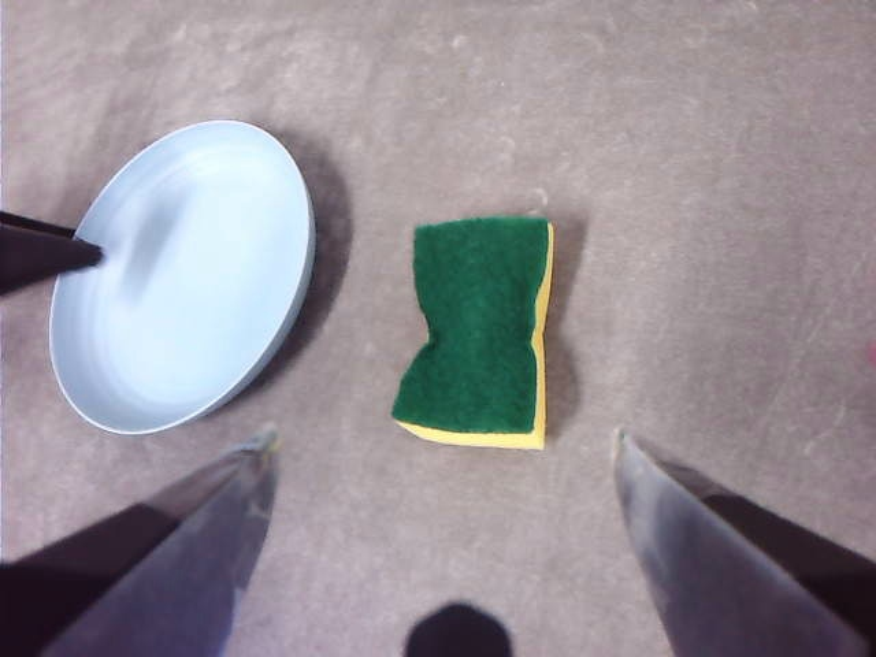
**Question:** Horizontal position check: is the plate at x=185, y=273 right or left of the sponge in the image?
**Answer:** left

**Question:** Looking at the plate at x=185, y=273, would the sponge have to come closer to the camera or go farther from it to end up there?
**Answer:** farther

